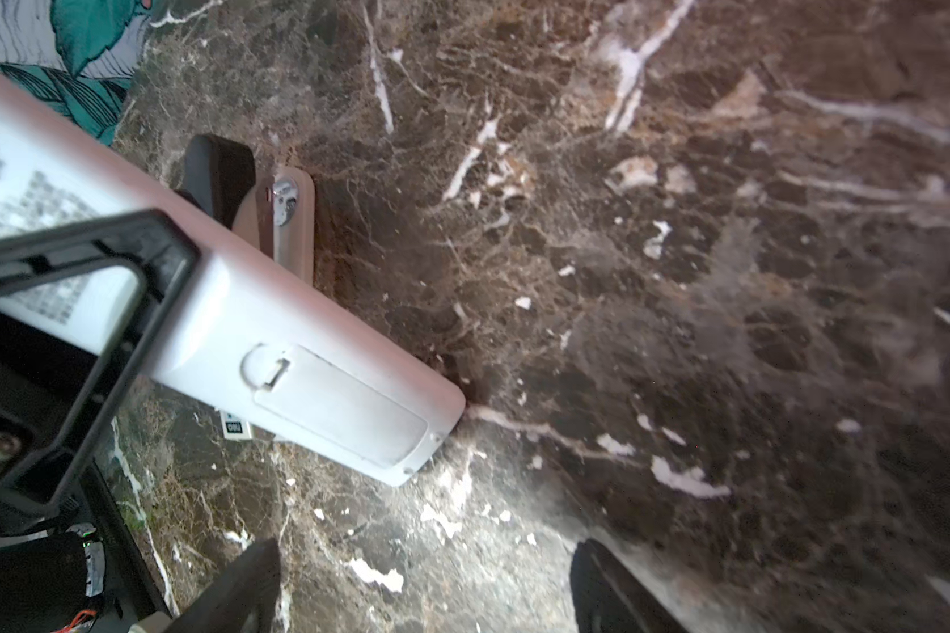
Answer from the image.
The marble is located 5.4 inches from the end effector's fingertips.
